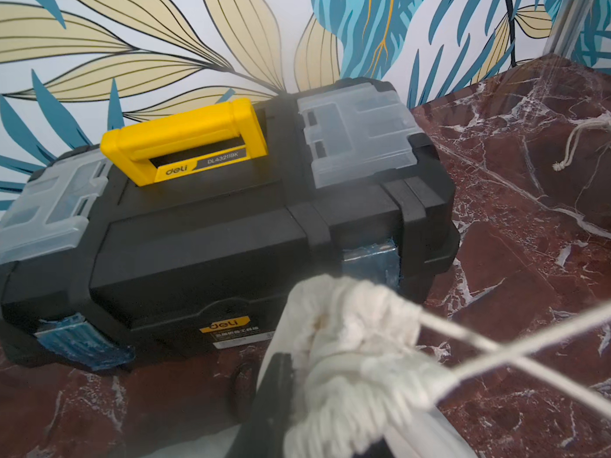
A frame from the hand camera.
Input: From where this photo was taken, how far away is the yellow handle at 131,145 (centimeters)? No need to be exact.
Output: ~23 cm
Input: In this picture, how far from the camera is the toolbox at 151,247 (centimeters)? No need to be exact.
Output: ~22 cm
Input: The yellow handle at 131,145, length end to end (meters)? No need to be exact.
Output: ~0.12 m
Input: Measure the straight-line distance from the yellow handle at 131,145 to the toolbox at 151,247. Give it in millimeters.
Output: ~76 mm
